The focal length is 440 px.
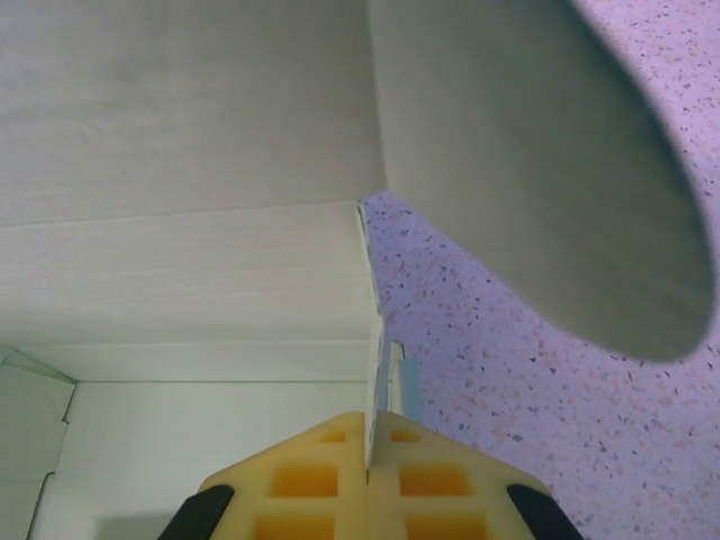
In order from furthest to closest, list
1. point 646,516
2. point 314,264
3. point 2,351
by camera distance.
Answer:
point 2,351
point 646,516
point 314,264

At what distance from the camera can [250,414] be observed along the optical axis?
18.6 centimetres

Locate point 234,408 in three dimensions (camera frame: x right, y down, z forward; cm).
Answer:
(-5.4, 5.7, 18.8)

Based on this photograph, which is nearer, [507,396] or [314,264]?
[314,264]

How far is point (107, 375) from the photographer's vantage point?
0.20 metres

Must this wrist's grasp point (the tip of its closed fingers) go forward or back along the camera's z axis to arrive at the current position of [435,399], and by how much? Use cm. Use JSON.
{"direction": "forward", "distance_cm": 8.4}

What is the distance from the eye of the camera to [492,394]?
0.577 feet

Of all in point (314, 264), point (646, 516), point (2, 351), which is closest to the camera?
point (314, 264)

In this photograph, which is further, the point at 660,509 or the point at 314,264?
the point at 660,509

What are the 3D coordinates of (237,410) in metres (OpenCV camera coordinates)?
(-0.053, 0.058, 0.187)

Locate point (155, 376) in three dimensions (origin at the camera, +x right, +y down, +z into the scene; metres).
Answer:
(-0.092, 0.046, 0.196)

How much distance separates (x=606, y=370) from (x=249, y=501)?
0.16m

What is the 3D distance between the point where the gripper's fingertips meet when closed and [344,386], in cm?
9.3

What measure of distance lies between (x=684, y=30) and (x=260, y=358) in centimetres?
30.3

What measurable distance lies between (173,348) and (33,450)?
7.9 centimetres

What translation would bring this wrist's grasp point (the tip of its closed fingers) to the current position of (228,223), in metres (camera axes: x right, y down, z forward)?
(-0.030, -0.046, 0.002)

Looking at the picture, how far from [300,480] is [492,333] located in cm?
13.2

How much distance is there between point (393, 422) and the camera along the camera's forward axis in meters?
0.09

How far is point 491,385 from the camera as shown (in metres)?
0.18

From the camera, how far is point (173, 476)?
0.587ft

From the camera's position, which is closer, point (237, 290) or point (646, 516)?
point (237, 290)

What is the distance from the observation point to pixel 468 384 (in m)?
0.18

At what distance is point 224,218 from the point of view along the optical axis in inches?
3.70

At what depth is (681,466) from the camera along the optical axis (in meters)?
0.16

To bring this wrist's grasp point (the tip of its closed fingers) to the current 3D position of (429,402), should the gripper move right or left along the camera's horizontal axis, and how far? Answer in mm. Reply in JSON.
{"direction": "right", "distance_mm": 26}

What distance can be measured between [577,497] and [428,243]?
0.12 meters
